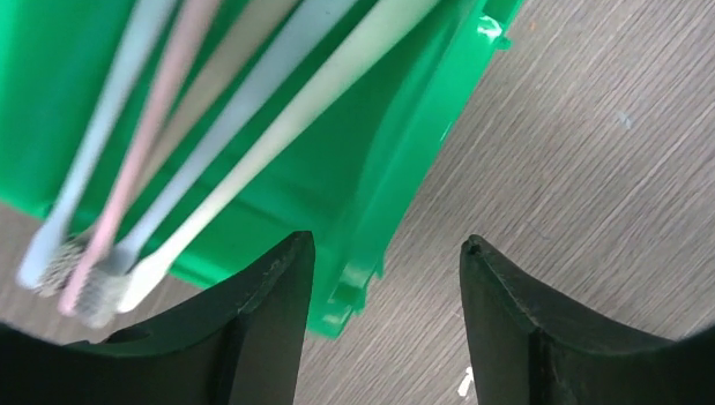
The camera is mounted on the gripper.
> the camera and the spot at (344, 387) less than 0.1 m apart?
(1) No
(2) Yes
1
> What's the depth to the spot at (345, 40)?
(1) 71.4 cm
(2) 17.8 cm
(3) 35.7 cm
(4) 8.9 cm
2
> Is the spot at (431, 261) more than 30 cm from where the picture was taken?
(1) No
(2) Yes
1
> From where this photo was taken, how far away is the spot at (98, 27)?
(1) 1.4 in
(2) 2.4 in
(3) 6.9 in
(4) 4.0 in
3
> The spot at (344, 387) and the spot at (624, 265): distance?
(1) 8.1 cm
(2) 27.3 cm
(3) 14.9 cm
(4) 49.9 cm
3
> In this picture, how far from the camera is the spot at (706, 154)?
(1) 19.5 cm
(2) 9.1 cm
1
